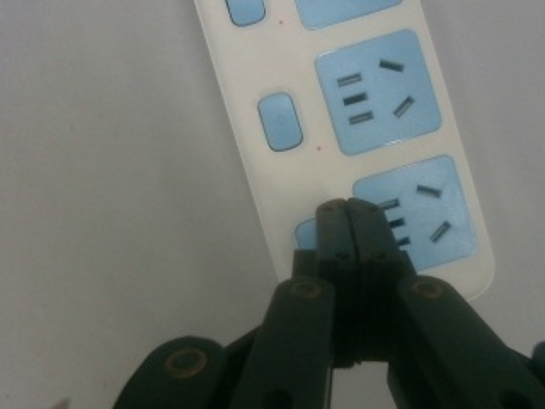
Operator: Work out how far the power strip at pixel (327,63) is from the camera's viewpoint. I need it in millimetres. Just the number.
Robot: 118
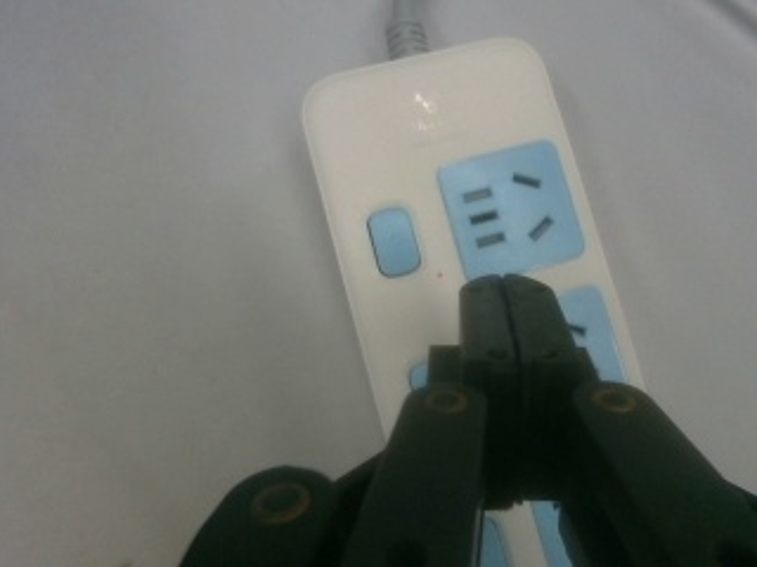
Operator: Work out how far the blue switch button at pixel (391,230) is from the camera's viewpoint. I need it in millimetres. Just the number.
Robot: 137
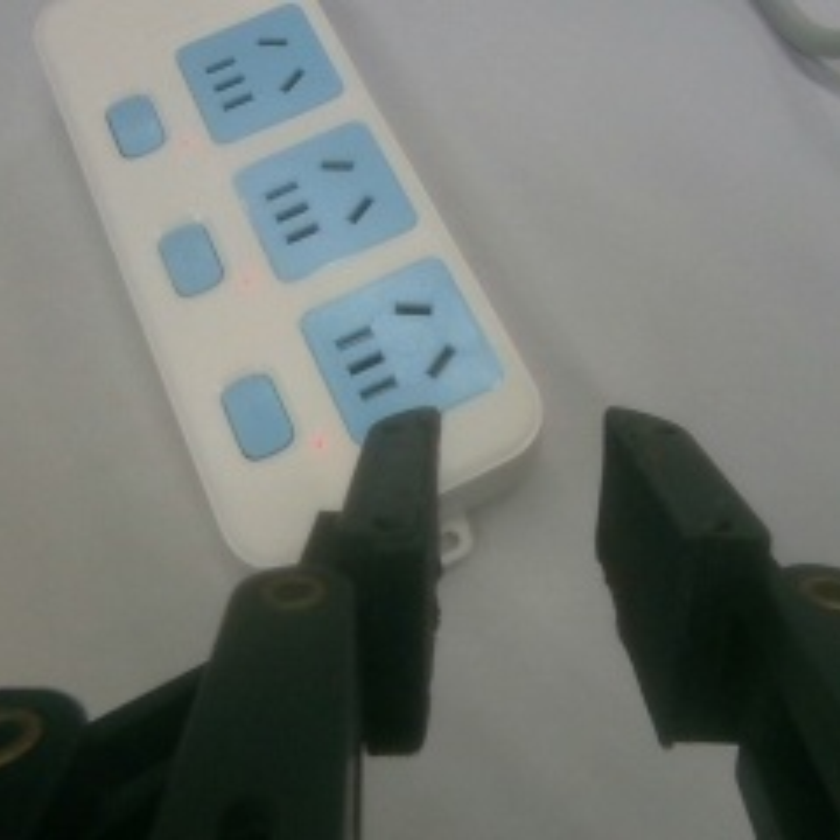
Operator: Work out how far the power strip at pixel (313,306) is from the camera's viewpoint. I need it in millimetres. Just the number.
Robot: 165
